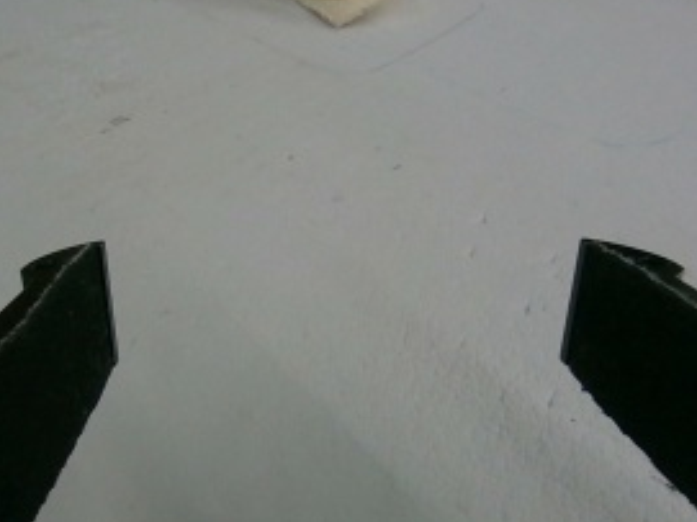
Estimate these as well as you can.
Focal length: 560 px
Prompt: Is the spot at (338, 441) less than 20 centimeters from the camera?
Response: Yes.

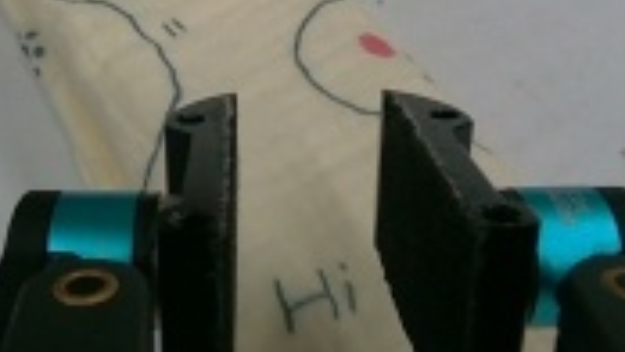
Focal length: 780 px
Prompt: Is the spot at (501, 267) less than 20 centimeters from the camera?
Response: Yes.

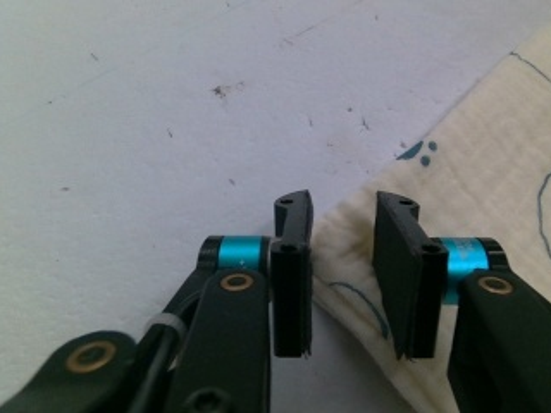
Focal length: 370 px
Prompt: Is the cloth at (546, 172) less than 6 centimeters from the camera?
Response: No.

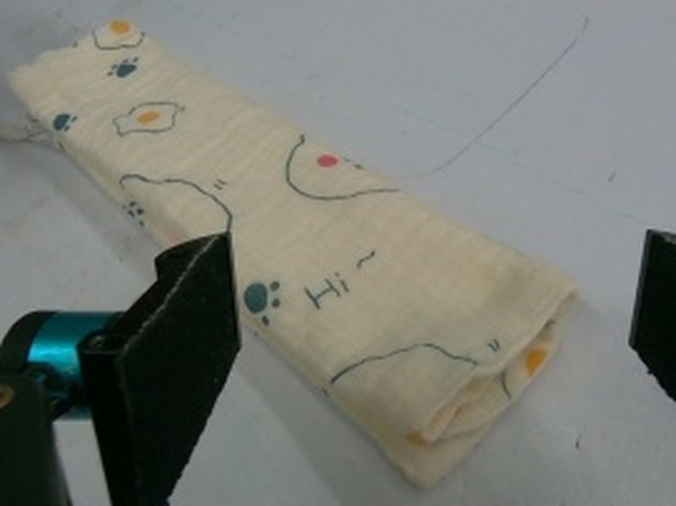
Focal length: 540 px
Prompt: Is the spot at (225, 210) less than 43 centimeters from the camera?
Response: Yes.

